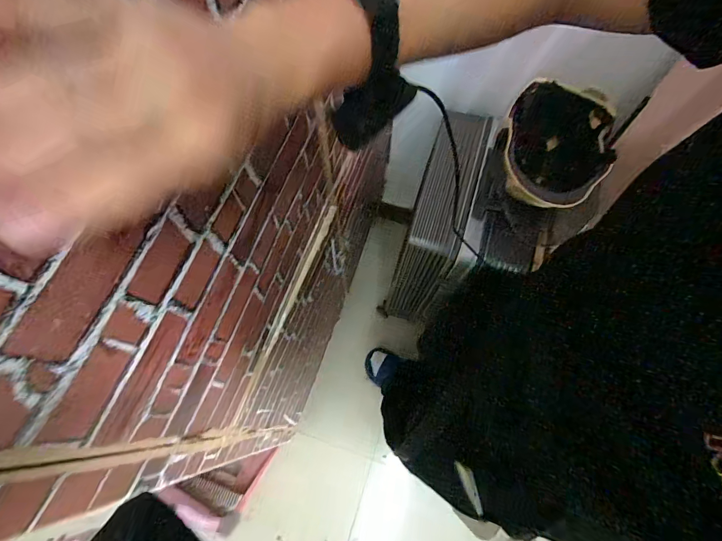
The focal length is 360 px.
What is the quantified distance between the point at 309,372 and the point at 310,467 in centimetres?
48.8

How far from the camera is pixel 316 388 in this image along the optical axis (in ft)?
4.384

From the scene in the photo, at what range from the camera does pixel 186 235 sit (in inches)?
10.90

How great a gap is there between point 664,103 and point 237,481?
1.360m

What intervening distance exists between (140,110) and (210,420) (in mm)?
382

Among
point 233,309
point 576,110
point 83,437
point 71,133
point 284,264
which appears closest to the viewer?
point 71,133

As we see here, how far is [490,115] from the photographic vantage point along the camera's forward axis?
2.899 feet

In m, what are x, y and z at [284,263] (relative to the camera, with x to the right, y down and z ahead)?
(-0.111, -0.010, 0.516)

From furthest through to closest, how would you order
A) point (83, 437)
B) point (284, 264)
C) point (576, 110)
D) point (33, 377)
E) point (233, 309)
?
point (576, 110) > point (284, 264) > point (233, 309) > point (83, 437) > point (33, 377)

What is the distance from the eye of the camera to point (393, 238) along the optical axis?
143.3 centimetres

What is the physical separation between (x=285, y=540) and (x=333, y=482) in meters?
0.213

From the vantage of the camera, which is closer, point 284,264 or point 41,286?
point 41,286

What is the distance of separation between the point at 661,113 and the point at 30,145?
2.735ft

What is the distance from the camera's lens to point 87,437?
23.6 centimetres

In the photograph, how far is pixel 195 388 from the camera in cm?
36.1

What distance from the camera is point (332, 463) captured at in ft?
4.034

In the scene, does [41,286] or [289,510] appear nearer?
[41,286]

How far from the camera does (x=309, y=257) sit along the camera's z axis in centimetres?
61.4

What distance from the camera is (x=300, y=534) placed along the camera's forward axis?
3.733 feet

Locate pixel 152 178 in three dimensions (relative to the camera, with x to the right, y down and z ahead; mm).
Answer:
(-87, -39, 149)

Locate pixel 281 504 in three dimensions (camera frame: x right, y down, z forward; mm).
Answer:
(-260, 770, 1171)

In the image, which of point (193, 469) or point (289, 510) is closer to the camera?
point (193, 469)

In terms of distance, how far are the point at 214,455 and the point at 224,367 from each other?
147 millimetres
